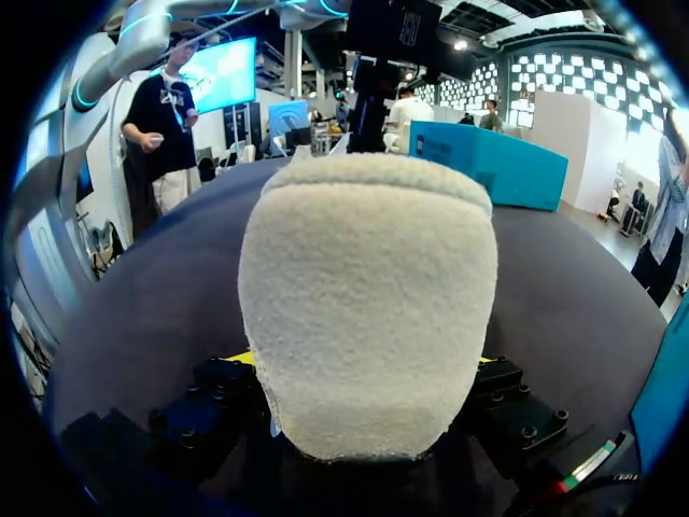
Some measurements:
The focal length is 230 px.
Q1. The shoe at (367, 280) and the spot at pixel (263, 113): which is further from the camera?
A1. the spot at pixel (263, 113)

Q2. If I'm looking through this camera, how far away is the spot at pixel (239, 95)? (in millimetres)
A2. 1252 mm

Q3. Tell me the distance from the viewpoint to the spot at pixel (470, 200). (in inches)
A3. 2.0 in

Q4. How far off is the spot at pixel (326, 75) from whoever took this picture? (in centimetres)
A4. 446.9 cm

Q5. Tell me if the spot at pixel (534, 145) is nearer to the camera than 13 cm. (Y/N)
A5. N

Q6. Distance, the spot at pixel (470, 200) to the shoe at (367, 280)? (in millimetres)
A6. 33 mm

